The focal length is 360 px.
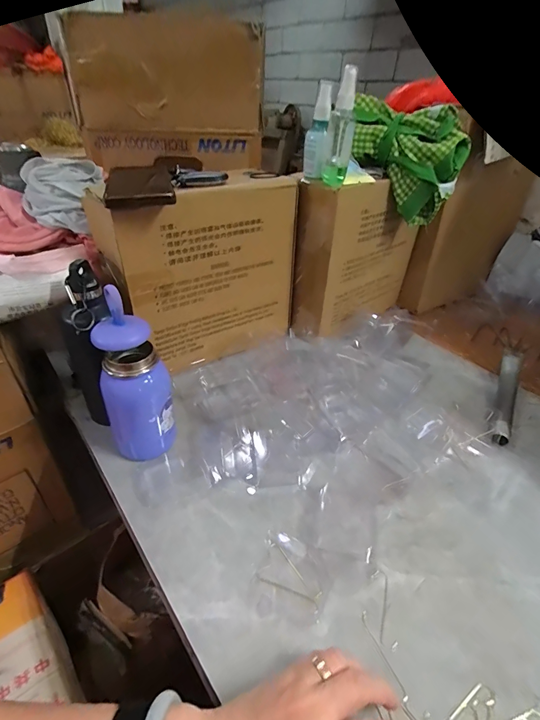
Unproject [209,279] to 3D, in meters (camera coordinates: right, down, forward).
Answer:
(-0.092, -0.123, 0.553)

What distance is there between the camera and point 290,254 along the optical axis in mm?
620

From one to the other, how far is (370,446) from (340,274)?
30.2 cm

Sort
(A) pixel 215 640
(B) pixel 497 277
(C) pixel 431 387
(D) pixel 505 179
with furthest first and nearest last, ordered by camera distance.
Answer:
(B) pixel 497 277, (D) pixel 505 179, (C) pixel 431 387, (A) pixel 215 640

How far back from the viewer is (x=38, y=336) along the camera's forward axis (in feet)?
1.904

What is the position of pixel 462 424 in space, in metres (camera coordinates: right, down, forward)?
(0.271, 0.091, 0.510)

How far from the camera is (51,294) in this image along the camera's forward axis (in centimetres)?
43.2

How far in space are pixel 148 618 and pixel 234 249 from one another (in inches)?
23.18

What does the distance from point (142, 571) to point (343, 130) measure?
76.9cm

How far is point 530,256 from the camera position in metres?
0.860

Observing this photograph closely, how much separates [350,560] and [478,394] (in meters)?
0.381

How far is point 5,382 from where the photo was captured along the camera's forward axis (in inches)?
19.38

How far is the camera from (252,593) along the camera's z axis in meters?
0.343

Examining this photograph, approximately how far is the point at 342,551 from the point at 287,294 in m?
0.430

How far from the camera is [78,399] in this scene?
22.03 inches

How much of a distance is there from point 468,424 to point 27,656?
0.707 m

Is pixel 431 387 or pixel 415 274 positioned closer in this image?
pixel 431 387

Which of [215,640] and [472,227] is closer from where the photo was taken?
[215,640]

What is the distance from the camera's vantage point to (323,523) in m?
0.400

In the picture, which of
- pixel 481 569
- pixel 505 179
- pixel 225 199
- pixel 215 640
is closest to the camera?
pixel 215 640

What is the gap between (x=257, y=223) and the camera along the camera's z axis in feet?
1.822

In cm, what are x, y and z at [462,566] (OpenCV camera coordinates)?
(19.6, 21.0, 37.0)

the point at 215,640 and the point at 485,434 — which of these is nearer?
the point at 215,640
